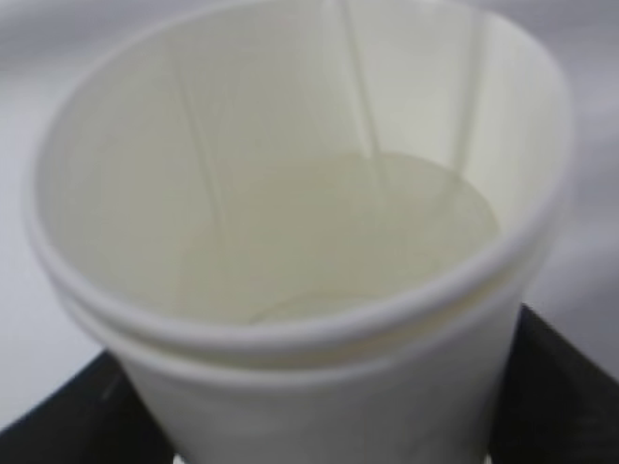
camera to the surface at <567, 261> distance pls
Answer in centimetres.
19.7 cm
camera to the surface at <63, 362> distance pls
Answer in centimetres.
22.8 cm
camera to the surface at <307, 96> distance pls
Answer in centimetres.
11.7 cm
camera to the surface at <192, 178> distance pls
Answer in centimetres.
12.1 cm
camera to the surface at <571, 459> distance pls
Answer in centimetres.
8.1 cm
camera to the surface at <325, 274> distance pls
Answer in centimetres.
14.5 cm
